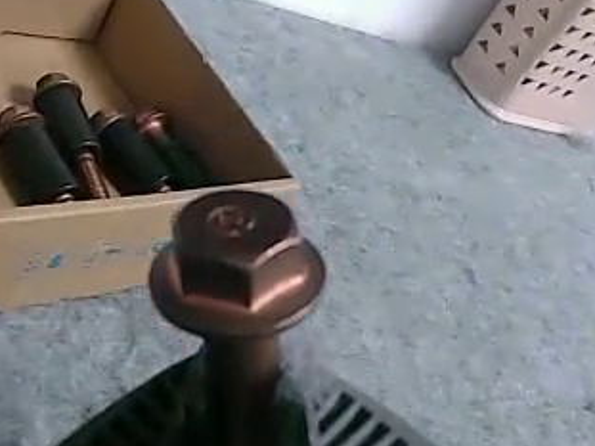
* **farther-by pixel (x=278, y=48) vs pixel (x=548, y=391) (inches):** 4
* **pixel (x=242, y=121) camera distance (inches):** 15
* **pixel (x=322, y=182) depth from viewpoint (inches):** 18
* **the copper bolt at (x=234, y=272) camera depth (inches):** 4
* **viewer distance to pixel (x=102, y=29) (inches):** 17
